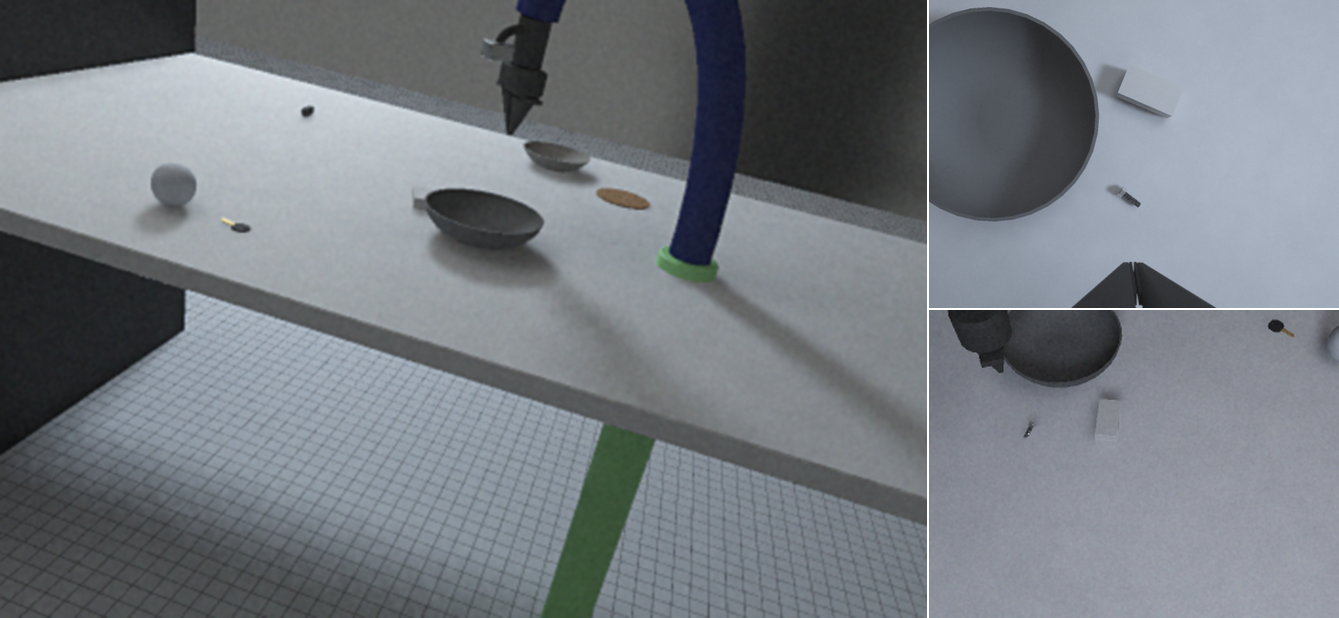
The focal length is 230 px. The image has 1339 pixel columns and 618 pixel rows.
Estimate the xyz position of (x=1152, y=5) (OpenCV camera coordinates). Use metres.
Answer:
(0.018, -0.151, 0.233)

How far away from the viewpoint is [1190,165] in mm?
243

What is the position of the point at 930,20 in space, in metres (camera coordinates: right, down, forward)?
(-0.199, -0.131, 0.206)

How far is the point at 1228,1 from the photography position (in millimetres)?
244

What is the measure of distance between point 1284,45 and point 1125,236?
26.1 cm

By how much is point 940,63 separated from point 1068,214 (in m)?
0.18

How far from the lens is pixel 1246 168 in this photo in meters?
0.25

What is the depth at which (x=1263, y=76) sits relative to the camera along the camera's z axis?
0.25m

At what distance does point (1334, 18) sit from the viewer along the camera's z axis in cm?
25.9

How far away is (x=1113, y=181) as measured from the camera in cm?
23.3

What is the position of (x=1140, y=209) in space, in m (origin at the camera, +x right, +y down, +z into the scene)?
(0.006, 0.058, 0.237)

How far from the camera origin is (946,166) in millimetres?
194

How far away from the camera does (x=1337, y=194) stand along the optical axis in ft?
0.87

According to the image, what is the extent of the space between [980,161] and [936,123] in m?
0.05

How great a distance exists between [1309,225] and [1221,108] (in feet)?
0.52

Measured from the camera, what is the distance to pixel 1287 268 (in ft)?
0.85
